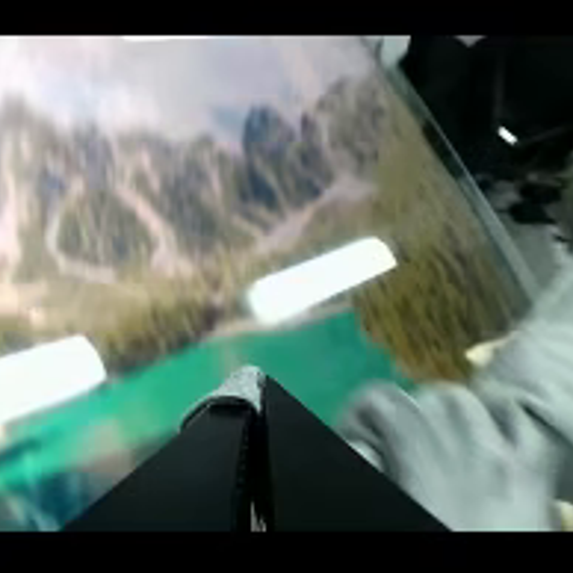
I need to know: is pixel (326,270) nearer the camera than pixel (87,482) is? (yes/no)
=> No
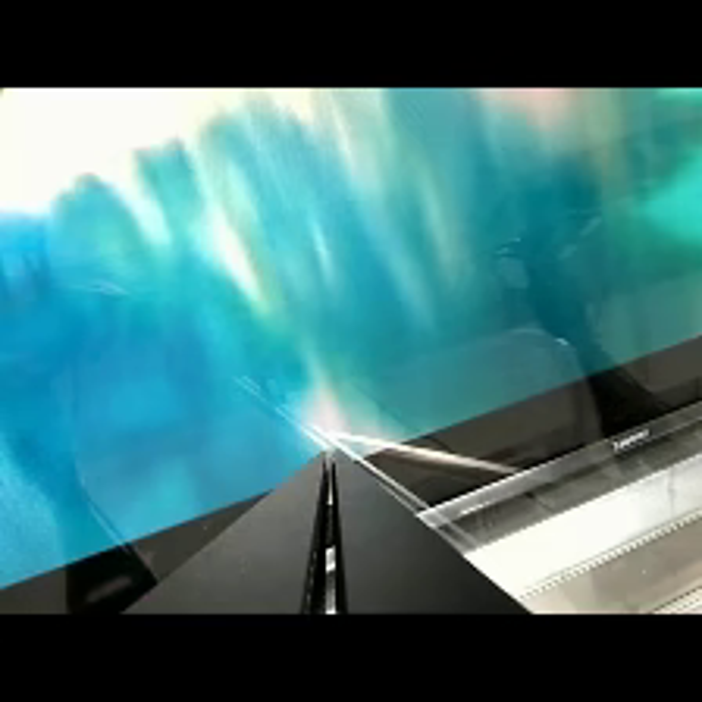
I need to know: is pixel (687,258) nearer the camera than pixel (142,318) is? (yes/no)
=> No
